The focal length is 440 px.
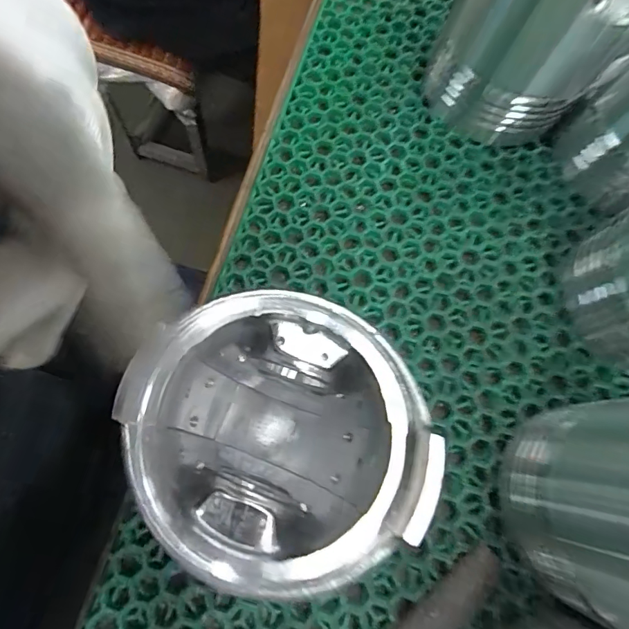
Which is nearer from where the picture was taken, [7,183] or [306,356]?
[7,183]

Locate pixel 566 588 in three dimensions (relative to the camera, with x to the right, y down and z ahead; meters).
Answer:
(0.095, 0.103, 0.187)

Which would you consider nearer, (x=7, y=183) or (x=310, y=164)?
(x=7, y=183)

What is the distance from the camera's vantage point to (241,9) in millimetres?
508

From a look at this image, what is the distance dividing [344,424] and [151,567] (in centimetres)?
10.2

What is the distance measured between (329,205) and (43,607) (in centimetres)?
34.3

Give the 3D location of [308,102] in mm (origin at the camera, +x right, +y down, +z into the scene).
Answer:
(-4, -130, 261)

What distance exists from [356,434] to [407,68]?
0.229m

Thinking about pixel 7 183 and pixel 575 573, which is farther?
pixel 575 573

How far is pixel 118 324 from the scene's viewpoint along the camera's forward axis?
0.352 ft

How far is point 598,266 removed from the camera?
9.37 inches

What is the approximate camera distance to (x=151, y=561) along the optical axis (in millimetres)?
193

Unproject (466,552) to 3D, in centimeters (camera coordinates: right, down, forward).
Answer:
(6.4, 10.1, 20.6)

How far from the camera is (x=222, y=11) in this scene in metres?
0.513

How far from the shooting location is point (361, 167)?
0.830 feet

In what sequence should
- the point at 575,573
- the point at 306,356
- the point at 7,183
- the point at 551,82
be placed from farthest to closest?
the point at 551,82, the point at 575,573, the point at 306,356, the point at 7,183

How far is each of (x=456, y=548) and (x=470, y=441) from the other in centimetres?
4.5

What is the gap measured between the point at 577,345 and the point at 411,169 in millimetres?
125

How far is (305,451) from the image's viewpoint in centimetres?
19.2

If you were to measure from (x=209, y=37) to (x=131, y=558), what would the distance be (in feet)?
1.949

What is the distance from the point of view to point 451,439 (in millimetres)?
219

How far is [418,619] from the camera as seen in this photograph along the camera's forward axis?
193 millimetres

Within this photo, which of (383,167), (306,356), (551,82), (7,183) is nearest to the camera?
(7,183)
